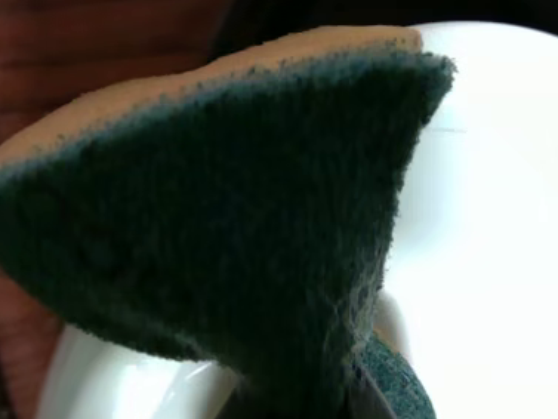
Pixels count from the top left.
From the camera, how far is point 6,366, in cm?

12.9cm.

From the camera, how far is point 327,261, in cm?

6.9cm.

From the camera, how far is point 88,67, in cm?

11.7cm.

From the camera, how far is point 472,122, in cm?

12.2cm.

From the camera, how far is point 477,196, in cm?

13.0cm.

From the camera, how far is point 237,33, in cm?

11.9cm.

